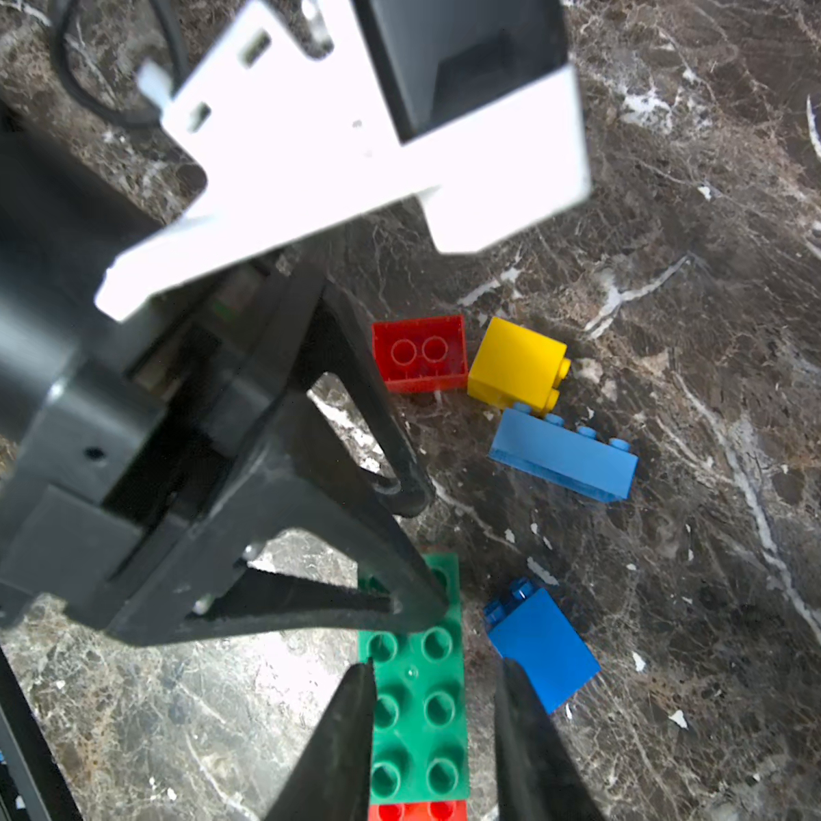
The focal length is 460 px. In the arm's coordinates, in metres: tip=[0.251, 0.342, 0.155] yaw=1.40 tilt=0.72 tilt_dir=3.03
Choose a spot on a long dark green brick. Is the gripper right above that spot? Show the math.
Long dark green brick: at (419, 682)
Going straight down, the gripper lands at: (435, 646)
Offset right in the picture ≈ -0.005 m
Offset up in the picture ≈ -0.009 m
Picture right, in the arm's axes = (cos(yaw), sin(yaw)) = (cos(1.40), sin(1.40)) = (0.170, 0.985)
Picture up, in the arm's axes = (-sin(yaw), cos(yaw)) = (-0.985, 0.170)
Move = offset right × picture right + offset up × picture up = -0.005 × (0.170, 0.985) + (-0.009) × (-0.985, 0.170) = (0.008, -0.006) m
New position = tip + move = (0.251, 0.342) + (0.008, -0.006) = (0.259, 0.336) m
Distance to move = √(0.008² + (-0.006)²) = 0.010 m
Lined up (within 0.02 m)? 0.010 < 0.02, so yes
